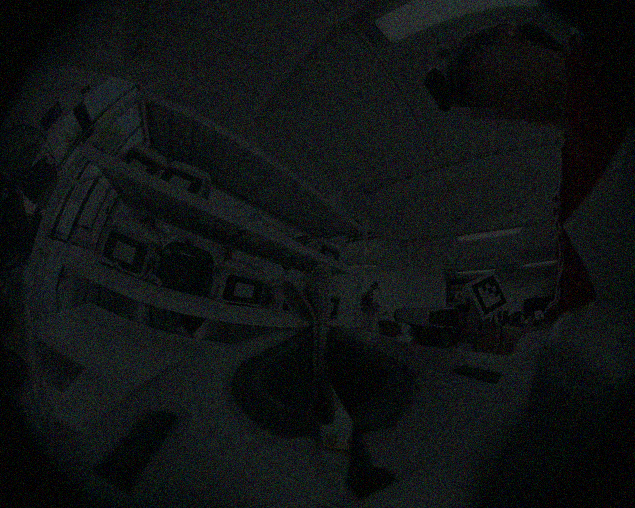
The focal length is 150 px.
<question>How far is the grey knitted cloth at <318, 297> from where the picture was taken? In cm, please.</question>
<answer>Roughly 9.7 cm</answer>
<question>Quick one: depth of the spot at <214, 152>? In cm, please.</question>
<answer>Roughly 75.0 cm</answer>
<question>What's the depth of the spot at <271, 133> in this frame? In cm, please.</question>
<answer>Roughly 146.9 cm</answer>
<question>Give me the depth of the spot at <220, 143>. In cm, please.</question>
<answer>Roughly 68.1 cm</answer>
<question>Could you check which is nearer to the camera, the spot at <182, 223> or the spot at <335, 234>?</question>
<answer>The spot at <182, 223></answer>
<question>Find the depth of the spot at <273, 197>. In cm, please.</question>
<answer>Roughly 119.6 cm</answer>
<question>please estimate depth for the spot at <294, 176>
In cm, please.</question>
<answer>Roughly 88.2 cm</answer>
